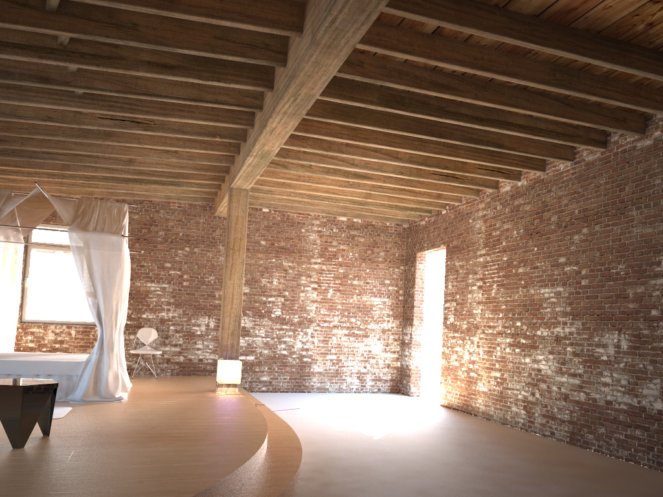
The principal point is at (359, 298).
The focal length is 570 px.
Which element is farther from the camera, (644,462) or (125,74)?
(644,462)

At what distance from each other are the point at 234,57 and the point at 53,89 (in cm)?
241

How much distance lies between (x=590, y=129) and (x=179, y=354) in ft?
26.3

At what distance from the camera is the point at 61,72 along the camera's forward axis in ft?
18.1

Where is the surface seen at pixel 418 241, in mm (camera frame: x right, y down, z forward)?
(1223, -1191, 11965)

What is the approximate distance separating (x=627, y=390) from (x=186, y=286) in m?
7.90

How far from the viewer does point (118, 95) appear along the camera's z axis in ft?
18.9

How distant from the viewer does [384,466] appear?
18.7 feet

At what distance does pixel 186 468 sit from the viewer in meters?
4.07

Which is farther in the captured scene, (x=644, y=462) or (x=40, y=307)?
(x=40, y=307)

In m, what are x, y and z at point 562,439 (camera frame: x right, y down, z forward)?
(2.65, 1.84, 7.44)

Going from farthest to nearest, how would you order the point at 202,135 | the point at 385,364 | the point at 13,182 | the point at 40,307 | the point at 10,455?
the point at 385,364, the point at 40,307, the point at 13,182, the point at 202,135, the point at 10,455

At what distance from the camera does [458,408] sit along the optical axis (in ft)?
32.8

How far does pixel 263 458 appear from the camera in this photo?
16.9ft

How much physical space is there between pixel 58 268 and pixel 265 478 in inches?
305

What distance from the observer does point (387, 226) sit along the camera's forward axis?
1244 centimetres

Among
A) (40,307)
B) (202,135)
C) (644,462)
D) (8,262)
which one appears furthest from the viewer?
(40,307)

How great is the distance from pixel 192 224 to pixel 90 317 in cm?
252

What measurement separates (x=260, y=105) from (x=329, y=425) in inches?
169

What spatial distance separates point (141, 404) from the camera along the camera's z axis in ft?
23.0

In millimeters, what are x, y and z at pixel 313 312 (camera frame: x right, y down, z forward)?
(-968, 311, 11808)

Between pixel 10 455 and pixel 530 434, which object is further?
pixel 530 434

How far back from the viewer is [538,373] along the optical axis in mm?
7995
